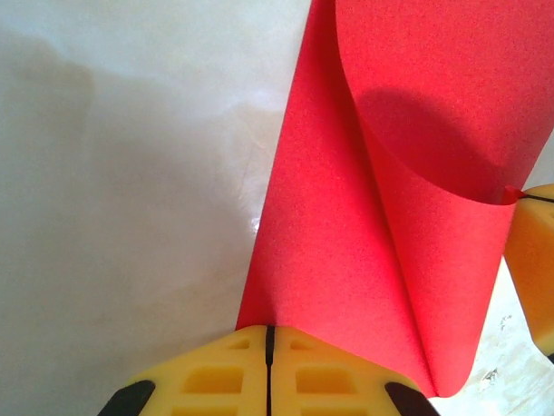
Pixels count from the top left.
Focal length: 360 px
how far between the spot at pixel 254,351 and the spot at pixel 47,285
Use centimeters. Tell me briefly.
Looks like 4.2 cm.

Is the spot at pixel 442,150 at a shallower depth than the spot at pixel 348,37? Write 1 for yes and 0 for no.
0

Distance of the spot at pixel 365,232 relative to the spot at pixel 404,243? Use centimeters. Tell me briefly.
Estimated: 1.2 cm.

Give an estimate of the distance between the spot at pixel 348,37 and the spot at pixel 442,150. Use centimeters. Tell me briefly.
approx 4.3 cm

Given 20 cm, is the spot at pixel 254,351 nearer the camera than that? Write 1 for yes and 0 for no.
1

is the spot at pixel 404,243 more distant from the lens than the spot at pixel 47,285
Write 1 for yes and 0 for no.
1

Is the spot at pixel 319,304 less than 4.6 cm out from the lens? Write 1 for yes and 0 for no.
0

